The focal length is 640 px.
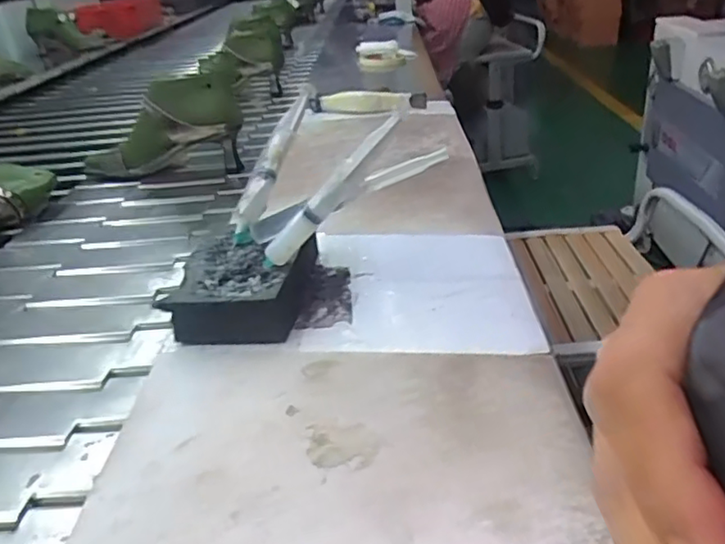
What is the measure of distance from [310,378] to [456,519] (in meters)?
0.131

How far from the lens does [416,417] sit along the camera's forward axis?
1.138 ft

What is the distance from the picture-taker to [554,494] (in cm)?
29.4

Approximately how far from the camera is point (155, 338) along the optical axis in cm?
53.0

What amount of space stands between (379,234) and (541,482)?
0.290m

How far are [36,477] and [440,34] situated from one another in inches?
85.69

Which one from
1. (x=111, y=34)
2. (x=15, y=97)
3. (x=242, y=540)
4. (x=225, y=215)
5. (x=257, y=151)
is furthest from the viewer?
(x=111, y=34)

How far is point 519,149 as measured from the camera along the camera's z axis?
8.452ft

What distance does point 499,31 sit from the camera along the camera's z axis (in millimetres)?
2509

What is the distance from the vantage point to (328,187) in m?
0.403

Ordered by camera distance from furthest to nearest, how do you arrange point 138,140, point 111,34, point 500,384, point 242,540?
point 111,34 → point 138,140 → point 500,384 → point 242,540

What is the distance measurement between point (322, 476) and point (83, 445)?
0.666 feet

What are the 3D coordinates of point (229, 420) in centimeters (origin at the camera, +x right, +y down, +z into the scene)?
(-7.3, 8.2, 35.5)

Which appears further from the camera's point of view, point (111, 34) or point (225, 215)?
point (111, 34)

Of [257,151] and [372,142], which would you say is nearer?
[372,142]

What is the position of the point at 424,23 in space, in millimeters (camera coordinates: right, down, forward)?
(224, -896, 2310)

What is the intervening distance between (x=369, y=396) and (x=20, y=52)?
223.5 centimetres

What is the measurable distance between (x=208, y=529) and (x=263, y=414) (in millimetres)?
79

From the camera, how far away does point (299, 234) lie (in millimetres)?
425

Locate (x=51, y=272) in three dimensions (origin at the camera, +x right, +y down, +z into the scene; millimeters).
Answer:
(-328, 0, 676)

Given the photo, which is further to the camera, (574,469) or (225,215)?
(225,215)

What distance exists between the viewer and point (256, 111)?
1.231 m

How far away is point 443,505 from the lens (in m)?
0.293
